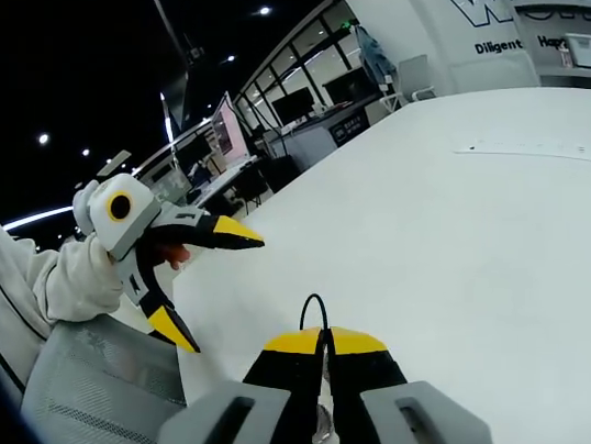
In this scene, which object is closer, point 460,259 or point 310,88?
point 460,259

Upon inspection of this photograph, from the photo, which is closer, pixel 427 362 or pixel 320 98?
pixel 427 362

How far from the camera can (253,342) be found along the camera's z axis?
24.2 centimetres

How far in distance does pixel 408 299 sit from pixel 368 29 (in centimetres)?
253.3

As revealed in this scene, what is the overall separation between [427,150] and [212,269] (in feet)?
1.707

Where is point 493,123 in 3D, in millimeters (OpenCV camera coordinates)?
(436, -222, 344)

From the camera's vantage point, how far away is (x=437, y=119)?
533 mm

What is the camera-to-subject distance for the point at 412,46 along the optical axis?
4.868 feet

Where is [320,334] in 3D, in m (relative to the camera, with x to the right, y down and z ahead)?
(0.010, 0.051, 0.097)

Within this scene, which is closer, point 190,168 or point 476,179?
point 476,179

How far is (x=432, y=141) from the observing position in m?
0.432

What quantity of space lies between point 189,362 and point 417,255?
32.6 cm

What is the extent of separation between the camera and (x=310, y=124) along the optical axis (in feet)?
6.916

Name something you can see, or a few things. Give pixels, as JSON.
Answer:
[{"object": "ring", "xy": [312, 312]}]

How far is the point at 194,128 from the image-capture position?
4.676 metres

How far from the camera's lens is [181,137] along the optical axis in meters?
4.636

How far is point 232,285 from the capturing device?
1.235 feet

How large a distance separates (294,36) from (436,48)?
267.3cm
